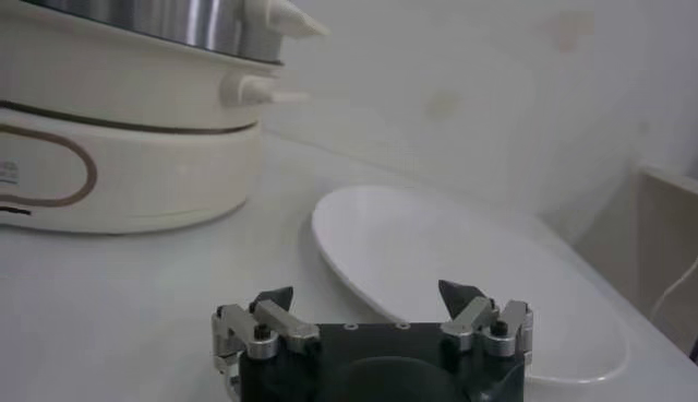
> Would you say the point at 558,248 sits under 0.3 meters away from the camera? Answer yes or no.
No.
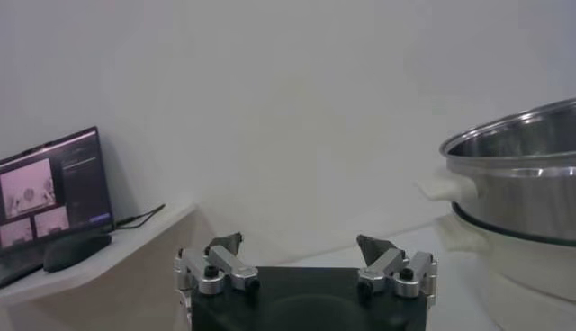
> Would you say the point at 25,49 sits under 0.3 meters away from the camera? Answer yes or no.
No.
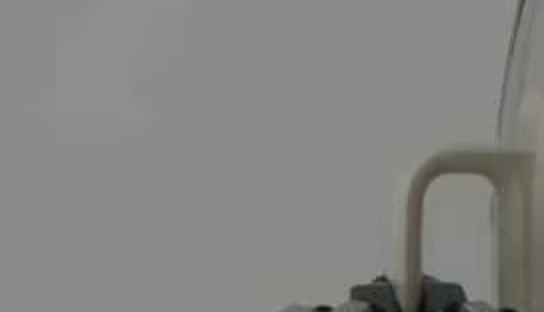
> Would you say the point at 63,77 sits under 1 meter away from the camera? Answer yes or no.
Yes.
